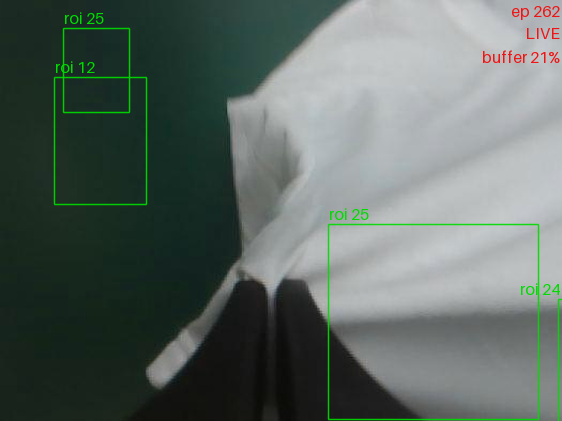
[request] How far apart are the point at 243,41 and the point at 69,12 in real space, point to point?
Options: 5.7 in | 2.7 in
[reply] 5.7 in
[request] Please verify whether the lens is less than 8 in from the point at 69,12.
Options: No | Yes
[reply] No
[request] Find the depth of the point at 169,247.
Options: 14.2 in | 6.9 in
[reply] 14.2 in
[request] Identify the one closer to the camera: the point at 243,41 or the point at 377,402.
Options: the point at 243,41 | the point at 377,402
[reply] the point at 377,402
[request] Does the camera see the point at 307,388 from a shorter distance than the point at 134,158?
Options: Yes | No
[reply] Yes
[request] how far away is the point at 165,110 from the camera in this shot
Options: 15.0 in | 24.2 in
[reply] 15.0 in
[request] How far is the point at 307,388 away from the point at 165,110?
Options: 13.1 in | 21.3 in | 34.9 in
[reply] 13.1 in
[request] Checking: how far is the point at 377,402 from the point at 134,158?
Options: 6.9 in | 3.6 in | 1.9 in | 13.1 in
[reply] 13.1 in
